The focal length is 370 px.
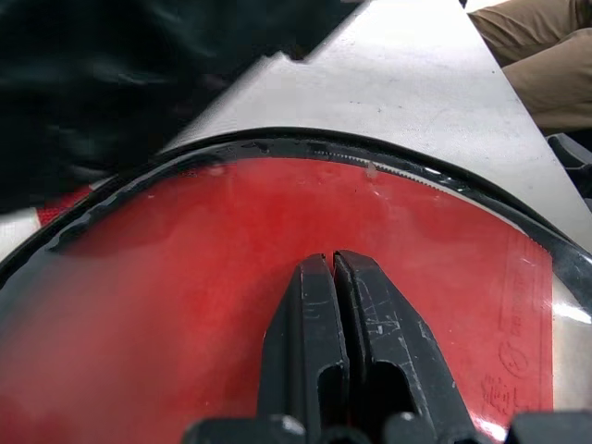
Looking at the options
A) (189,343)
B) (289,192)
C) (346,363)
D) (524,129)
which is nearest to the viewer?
(346,363)

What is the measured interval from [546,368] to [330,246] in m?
0.073

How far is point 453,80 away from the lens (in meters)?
0.242

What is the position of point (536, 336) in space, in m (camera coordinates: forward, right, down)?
(0.111, 0.073, 0.033)

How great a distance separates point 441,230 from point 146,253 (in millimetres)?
102

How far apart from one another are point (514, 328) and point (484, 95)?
17.5cm

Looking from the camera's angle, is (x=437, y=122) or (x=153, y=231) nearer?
(x=153, y=231)

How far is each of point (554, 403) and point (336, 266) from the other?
7.3cm

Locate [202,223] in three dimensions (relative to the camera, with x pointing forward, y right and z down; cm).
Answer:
(12.6, -3.3, -0.1)

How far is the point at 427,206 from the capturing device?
0.455 ft

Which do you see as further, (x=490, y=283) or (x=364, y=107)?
(x=364, y=107)

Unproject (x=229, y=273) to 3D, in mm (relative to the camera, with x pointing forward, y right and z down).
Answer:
(114, -21, 14)

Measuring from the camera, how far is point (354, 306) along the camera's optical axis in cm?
7.3

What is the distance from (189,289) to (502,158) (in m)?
0.175

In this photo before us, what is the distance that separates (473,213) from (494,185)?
1.9 cm

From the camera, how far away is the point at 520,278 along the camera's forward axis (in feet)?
0.402

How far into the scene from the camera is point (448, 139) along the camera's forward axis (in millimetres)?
205

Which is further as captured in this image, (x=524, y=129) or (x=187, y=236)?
(x=524, y=129)

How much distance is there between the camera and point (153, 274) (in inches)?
4.44

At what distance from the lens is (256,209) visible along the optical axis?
0.427ft

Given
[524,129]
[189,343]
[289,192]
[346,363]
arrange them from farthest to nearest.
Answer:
1. [524,129]
2. [289,192]
3. [189,343]
4. [346,363]

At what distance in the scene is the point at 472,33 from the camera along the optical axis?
0.924 ft

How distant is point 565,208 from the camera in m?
0.172
